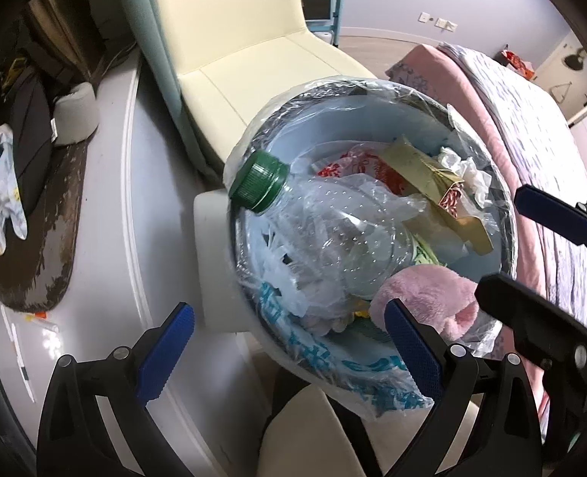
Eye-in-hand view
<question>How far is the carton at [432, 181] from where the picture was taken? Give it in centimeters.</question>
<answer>13.5 centimeters</answer>
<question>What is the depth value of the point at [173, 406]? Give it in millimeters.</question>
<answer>191 millimeters</answer>
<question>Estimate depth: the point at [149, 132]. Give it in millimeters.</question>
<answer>418 millimeters</answer>
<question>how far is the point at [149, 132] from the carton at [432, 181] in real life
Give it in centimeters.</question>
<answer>54.4 centimeters</answer>
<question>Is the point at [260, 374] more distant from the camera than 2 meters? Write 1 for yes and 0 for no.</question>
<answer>0</answer>
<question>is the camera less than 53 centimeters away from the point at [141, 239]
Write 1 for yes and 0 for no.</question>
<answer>1</answer>
